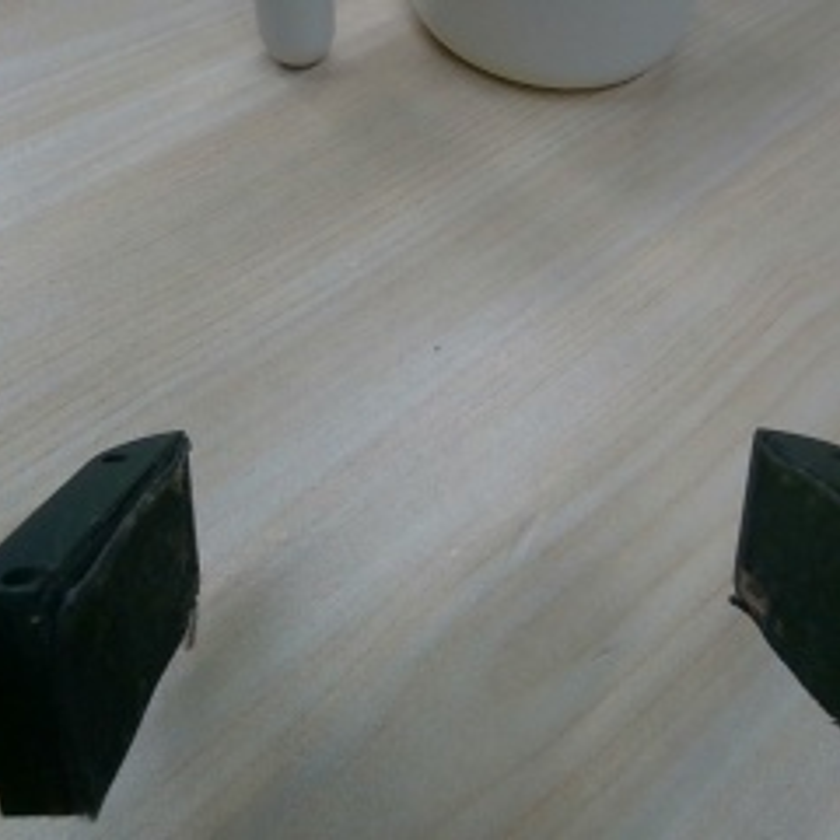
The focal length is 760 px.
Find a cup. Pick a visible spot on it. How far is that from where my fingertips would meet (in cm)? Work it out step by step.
Where the fingertips would meet: pixel (474, 470), depth ≈ 11.4 cm
Cup: pixel (551, 40), depth ≈ 16.7 cm
Ahead = object depth − fingertip depth = 16.7 − 11.4 = 5.3 cm
Right of the fingertips ≈ 2.2 cm
Down from the fingertips ≈ -9.1 cm
Total distance = √(ahead² + right² + down²) = √(5.3² + 2.2² + (-9.1)²) = 10.8 cm
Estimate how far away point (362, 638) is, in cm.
11.5
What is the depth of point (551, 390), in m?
0.139
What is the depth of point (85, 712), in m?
0.066
